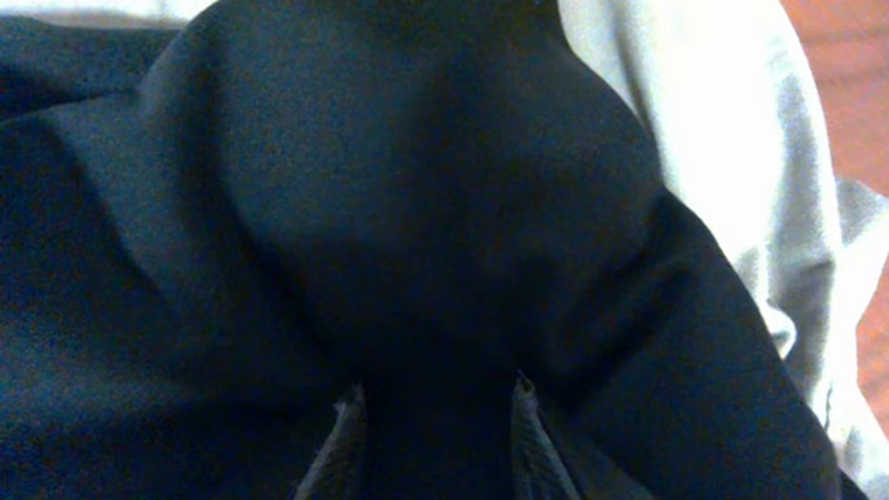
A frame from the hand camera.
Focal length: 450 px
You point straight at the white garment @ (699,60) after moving 3 inches to the right and 3 inches up.
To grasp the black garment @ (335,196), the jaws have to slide left.
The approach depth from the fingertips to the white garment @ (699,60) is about 4 inches.
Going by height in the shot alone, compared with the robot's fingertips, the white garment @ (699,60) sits higher.
